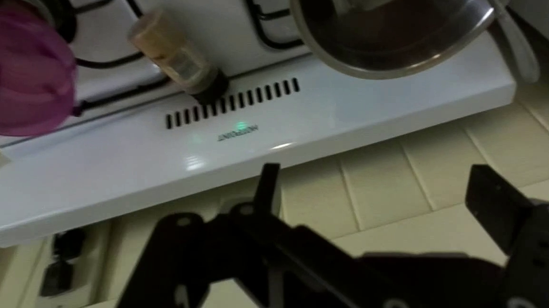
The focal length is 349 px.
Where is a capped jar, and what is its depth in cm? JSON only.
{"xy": [181, 54], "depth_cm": 34.3}
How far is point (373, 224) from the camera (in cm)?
39.2
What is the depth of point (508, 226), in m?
0.129
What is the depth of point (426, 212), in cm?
38.6
